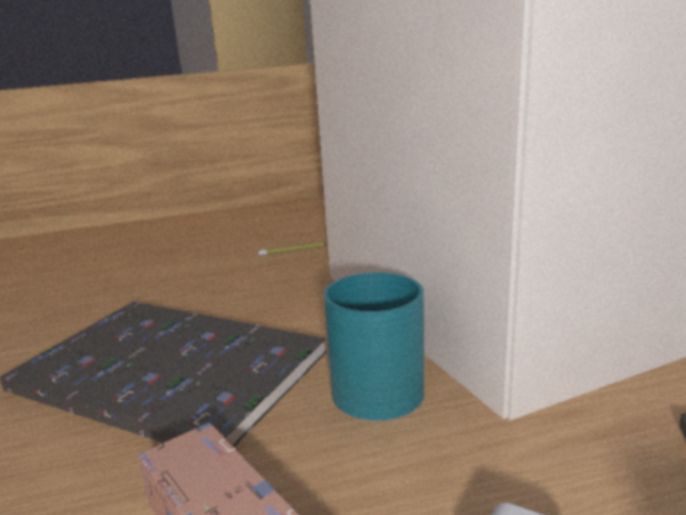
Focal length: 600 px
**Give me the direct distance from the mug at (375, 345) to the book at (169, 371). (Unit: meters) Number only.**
0.183

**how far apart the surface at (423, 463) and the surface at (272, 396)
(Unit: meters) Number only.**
0.129

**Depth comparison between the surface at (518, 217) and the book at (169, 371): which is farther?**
book at (169, 371)

